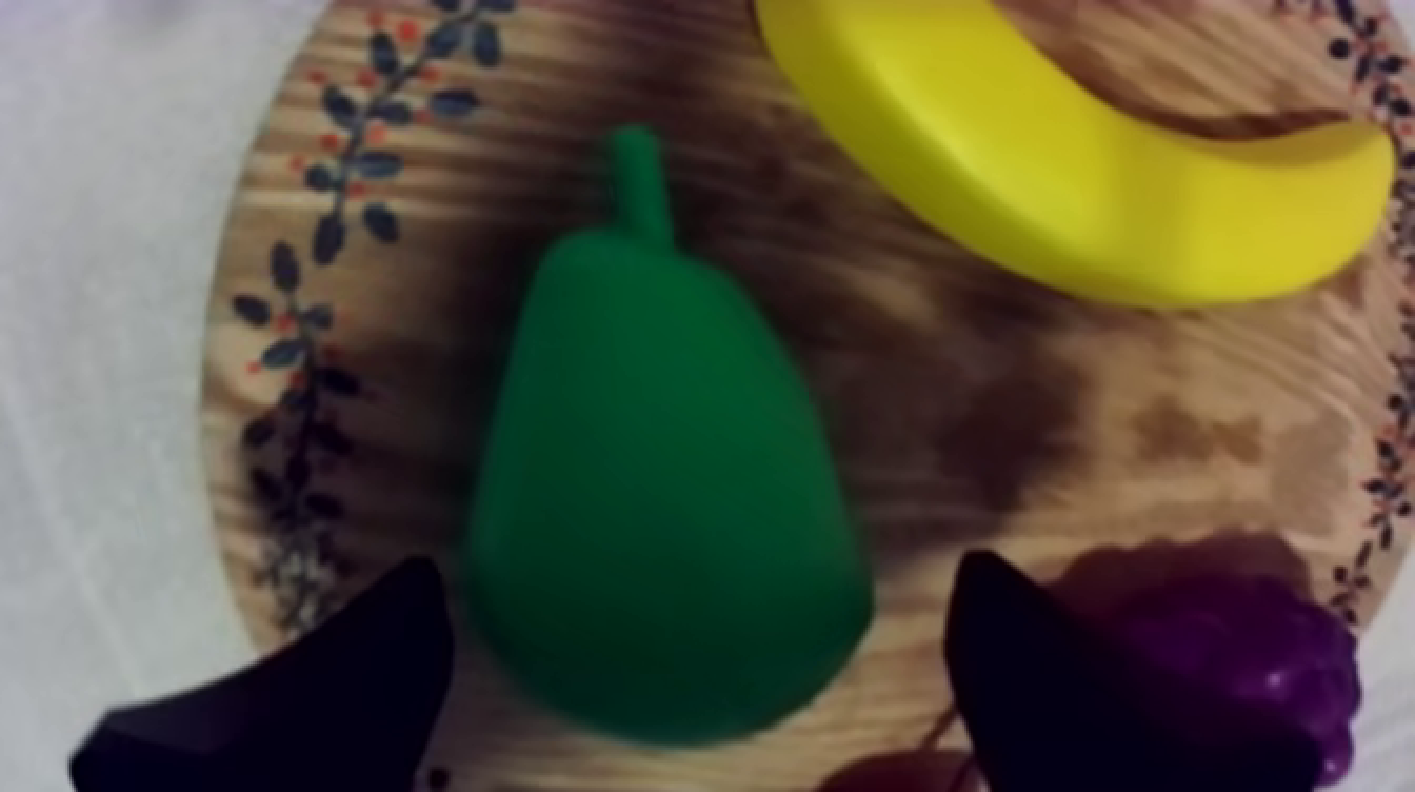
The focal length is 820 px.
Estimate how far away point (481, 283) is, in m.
0.131
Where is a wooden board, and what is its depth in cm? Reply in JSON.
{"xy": [1064, 430], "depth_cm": 15.8}
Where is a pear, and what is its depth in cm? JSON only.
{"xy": [670, 601], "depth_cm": 10.7}
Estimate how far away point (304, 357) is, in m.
0.129
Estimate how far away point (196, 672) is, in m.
0.153
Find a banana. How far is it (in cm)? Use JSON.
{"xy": [1146, 215], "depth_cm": 10.9}
